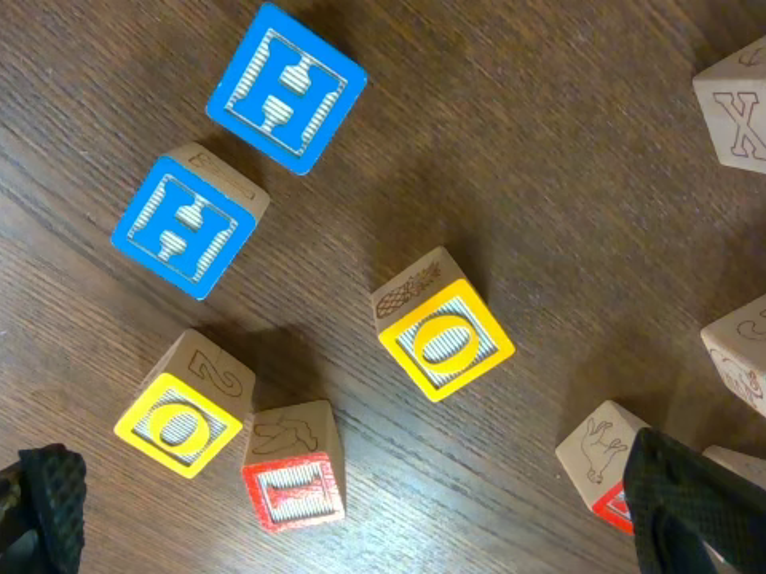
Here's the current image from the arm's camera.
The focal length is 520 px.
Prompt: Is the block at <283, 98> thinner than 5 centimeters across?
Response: yes

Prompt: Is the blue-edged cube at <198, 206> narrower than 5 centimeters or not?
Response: yes

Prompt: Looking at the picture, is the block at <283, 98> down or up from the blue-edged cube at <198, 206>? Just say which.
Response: up

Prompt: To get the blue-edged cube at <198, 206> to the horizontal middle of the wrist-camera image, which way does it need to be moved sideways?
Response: right

